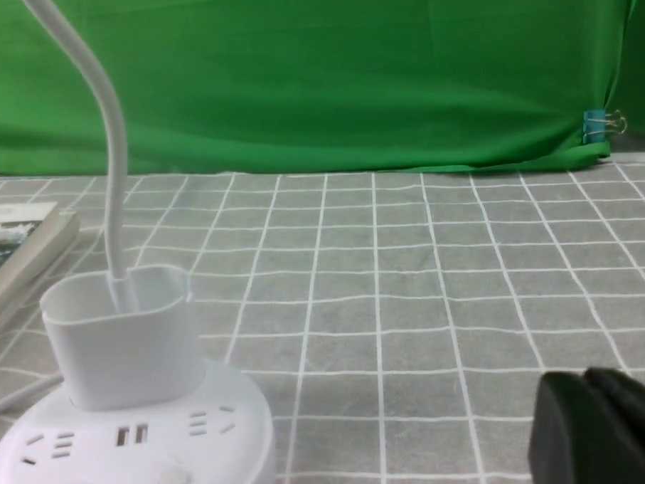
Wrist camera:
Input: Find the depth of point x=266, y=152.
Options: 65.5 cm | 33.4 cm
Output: 65.5 cm
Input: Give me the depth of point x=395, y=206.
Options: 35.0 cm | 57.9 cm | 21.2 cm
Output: 57.9 cm
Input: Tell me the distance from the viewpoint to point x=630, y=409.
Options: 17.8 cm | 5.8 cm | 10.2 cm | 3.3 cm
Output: 10.2 cm
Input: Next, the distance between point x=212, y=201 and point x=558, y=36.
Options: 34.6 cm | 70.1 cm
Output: 34.6 cm
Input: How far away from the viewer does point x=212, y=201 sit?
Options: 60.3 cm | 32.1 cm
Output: 60.3 cm
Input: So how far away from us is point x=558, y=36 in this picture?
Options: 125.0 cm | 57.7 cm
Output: 57.7 cm
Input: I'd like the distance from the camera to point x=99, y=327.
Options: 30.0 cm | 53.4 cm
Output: 30.0 cm
